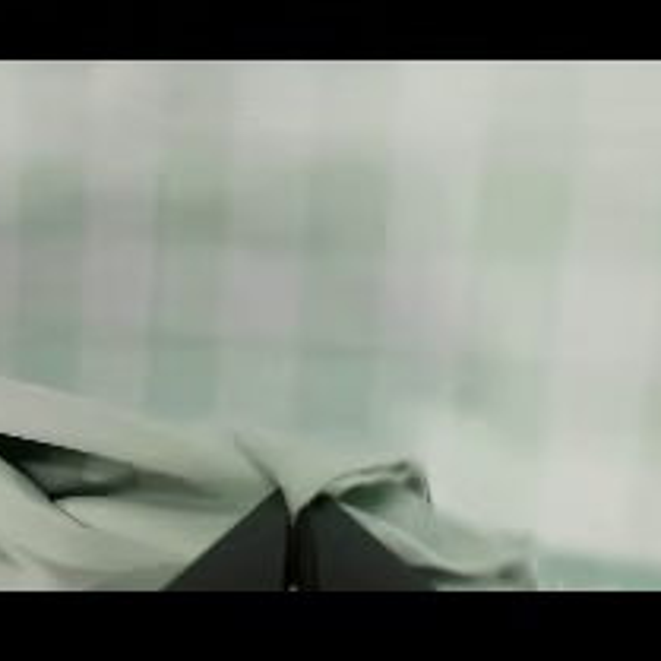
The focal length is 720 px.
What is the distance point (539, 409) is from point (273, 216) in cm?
15.4

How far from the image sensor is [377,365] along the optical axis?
34.5 cm

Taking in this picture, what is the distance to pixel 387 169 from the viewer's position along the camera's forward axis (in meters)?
0.344

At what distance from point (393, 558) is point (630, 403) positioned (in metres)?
0.212

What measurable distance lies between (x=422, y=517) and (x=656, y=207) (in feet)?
0.555

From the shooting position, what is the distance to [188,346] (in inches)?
14.34

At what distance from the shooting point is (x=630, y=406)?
32.2cm

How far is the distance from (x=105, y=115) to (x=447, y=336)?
0.678ft

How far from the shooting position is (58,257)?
0.379 meters

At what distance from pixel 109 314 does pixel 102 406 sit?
0.048m

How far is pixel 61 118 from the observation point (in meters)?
0.378

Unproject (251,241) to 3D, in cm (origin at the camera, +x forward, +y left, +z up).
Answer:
(35.7, 3.9, 4.4)

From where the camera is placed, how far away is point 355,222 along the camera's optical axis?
1.139ft

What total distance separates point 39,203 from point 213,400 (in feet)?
0.464

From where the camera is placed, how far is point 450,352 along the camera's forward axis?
338mm

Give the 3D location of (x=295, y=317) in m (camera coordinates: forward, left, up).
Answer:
(0.353, 0.017, 0.006)

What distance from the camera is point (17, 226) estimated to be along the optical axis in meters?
0.384

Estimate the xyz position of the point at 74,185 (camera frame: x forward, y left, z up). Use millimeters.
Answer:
(377, 134, 76)
